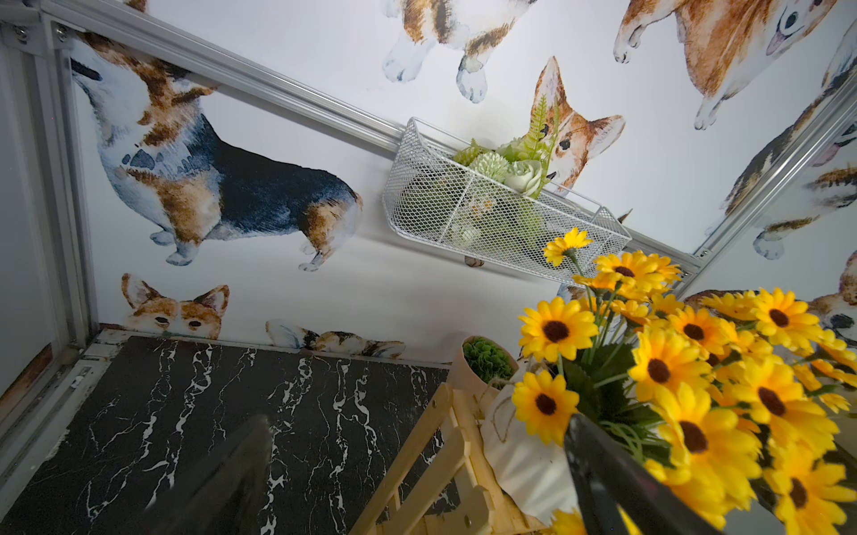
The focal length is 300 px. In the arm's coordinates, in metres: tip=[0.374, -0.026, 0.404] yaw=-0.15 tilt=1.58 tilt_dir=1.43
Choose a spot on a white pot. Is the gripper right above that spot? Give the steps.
White pot: pixel (531, 467)
Going straight down, the gripper lands: below the image
Gap right in the image ≈ 0.114 m
Gap up in the image ≈ 0.060 m
Image right, in the arm's axes = (cos(yaw), sin(yaw)) = (cos(-0.15), sin(-0.15)) = (0.989, -0.149)
Image up, in the arm's axes = (-sin(yaw), cos(yaw)) = (0.149, 0.989)
Move = gap right × image right + gap up × image up = 0.114 × (0.989, -0.149) + 0.060 × (0.149, 0.989) = (0.122, 0.042) m
Goal = tip + move = (0.374, -0.026) + (0.122, 0.042) = (0.496, 0.016) m
Length of the move = √(0.122² + 0.042²) = 0.129 m
Lined up (within 0.02 m)? 0.129 ≥ 0.02, so no
